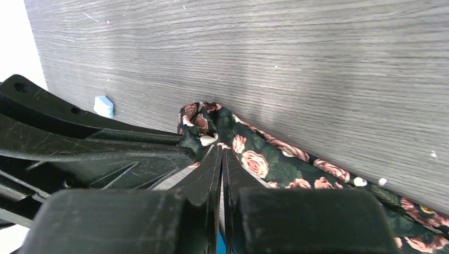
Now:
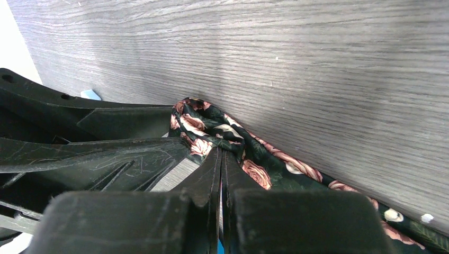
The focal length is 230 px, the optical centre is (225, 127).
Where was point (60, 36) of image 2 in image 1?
[81, 48]
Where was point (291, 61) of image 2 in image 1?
[286, 68]
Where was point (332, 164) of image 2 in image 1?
[316, 146]
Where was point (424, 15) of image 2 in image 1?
[370, 39]
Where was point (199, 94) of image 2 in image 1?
[211, 96]
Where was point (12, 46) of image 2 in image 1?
[23, 57]
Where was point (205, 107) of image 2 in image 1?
[217, 108]
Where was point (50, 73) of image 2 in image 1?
[61, 82]
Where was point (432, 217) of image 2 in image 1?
[386, 180]
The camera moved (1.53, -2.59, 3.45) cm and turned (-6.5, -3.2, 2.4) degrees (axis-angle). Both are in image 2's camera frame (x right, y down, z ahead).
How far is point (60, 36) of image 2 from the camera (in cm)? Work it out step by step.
Match in image 1: (81, 48)
Lens distortion: small
Corrected for the turn = (81, 48) rotated by (6.5, 3.2, -2.4) degrees = (89, 27)
Shift in x = 89 - 60 = 29 px
Pixels from centre = 89 - 225 = -136 px
Depth = (focal length × move right - pixels from centre × move ahead) / shift = (230 × 1.53 - (-136) × 3.45) / 29 = (351.9 - (-469.2)) / 29 = 821.1 / 29 = 28.3 cm
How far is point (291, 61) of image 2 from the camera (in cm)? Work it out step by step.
Match in image 1: (286, 68)
Lens distortion: small
Corrected for the turn = (286, 68) rotated by (6.5, 3.2, -2.4) degrees = (299, 35)
Shift in y = 35 - 61 = -26 px
Pixels from centre = 35 - 127 = -92 px
Depth = (focal length × move down - pixels from centre × move ahead) / shift = (230 × (-2.59) - (-92) × 3.45) / (-26) = (-595.7 - (-317.4)) / (-26) = -278.3 / (-26) = 10.7 cm
